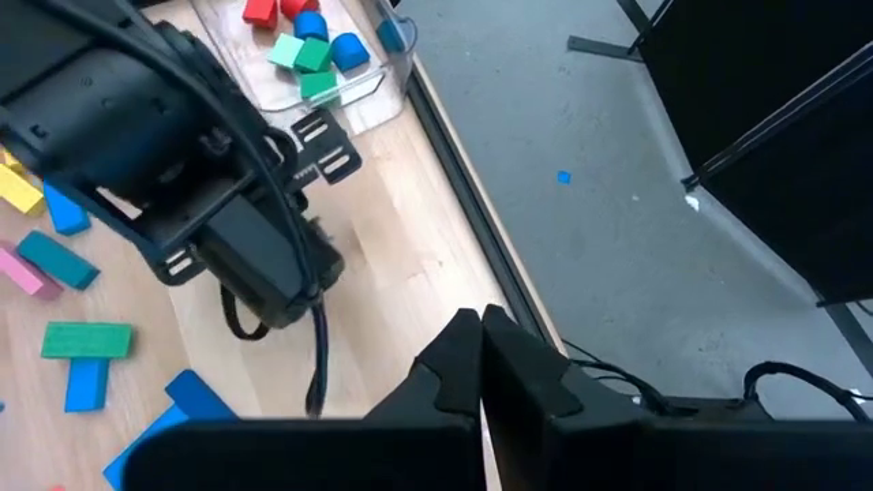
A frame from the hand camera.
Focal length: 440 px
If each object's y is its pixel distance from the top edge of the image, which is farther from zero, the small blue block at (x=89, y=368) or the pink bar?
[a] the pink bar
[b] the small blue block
[b]
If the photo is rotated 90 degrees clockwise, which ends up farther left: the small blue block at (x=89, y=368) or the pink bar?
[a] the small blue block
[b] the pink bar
[a]
